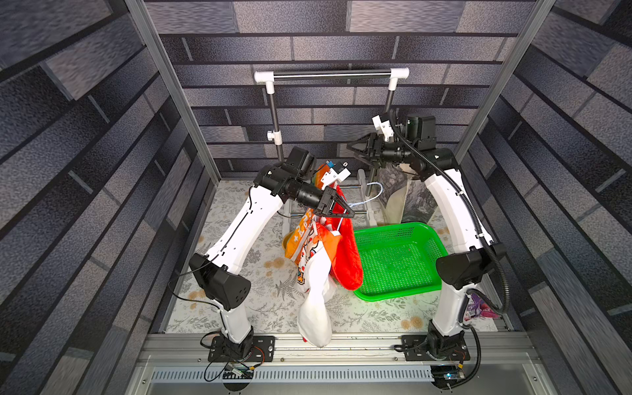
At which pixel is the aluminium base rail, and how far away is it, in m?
(375, 363), 0.747 m
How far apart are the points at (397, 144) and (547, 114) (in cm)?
48.4
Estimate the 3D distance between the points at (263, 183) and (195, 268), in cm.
21.2
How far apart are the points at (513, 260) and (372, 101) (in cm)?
77.6
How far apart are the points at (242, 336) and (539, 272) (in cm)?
89.6
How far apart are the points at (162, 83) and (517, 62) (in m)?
1.24
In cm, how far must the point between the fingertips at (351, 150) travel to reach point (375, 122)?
10.5
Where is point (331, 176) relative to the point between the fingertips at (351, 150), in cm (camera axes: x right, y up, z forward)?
-6.3, -8.6, -8.3
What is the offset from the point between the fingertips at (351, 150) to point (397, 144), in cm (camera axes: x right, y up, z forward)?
11.3, 0.3, -7.6
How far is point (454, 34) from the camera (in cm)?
78.9
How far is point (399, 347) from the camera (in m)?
0.76
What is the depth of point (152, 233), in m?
0.79
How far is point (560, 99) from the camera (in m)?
0.67
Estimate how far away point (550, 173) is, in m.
0.69
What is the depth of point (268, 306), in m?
0.84
